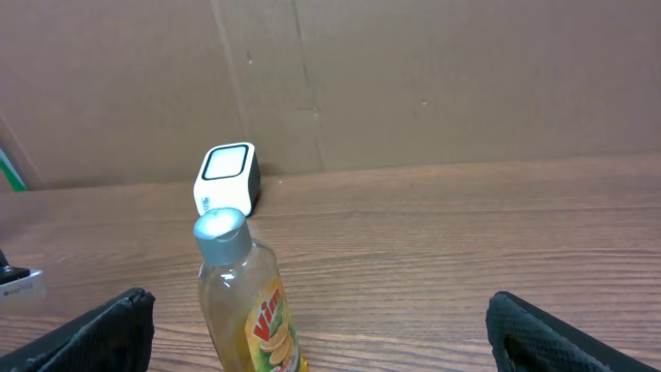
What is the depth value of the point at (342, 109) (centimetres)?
59.8 centimetres.

